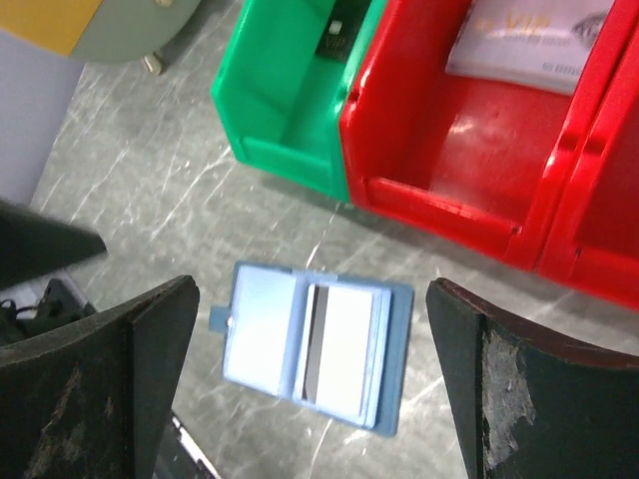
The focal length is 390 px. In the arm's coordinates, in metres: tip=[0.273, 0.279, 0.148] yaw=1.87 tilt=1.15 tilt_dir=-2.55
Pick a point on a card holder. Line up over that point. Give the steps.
Card holder: pixel (318, 339)
Going straight down, the gripper lands at: (431, 294)
Gap right in the image ~ -0.083 m
Gap up in the image ~ -0.033 m
Image right, in the arm's axes = (cos(yaw), sin(yaw)) = (cos(1.87), sin(1.87)) = (-0.295, 0.956)
Image up, in the arm's axes = (-sin(yaw), cos(yaw)) = (-0.956, -0.295)
Move = gap right * image right + gap up * image up = -0.083 * (-0.295, 0.956) + (-0.033) * (-0.956, -0.295) = (0.056, -0.070) m
Target = tip + move = (0.273, 0.279) + (0.056, -0.070) = (0.329, 0.209) m
Length of the move = sqrt(0.056**2 + (-0.070)**2) = 0.090 m
Lined up already (within 0.02 m)? 0.090 >= 0.02, so no
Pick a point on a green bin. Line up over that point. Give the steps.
Green bin: pixel (281, 92)
Going straight down, the gripper lands at: (431, 294)
Gap right in the image ~ -0.113 m
Gap up in the image ~ 0.168 m
Image right, in the arm's axes = (cos(yaw), sin(yaw)) = (cos(1.87), sin(1.87)) = (-0.295, 0.956)
Image up, in the arm's axes = (-sin(yaw), cos(yaw)) = (-0.956, -0.295)
Move = gap right * image right + gap up * image up = -0.113 * (-0.295, 0.956) + 0.168 * (-0.956, -0.295) = (-0.127, -0.158) m
Target = tip + move = (0.273, 0.279) + (-0.127, -0.158) = (0.146, 0.121) m
Length of the move = sqrt((-0.127)**2 + (-0.158)**2) = 0.203 m
Lined up already (within 0.02 m)? 0.203 >= 0.02, so no
